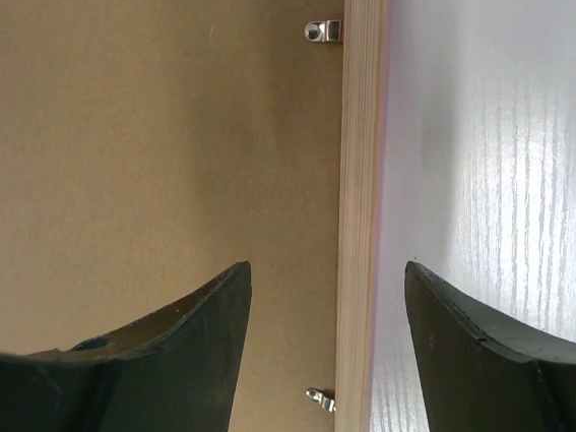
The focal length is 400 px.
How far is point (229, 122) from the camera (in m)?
0.189
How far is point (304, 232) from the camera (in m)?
0.196
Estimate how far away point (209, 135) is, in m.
0.194
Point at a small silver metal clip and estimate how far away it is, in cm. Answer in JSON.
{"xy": [317, 395], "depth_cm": 22.2}
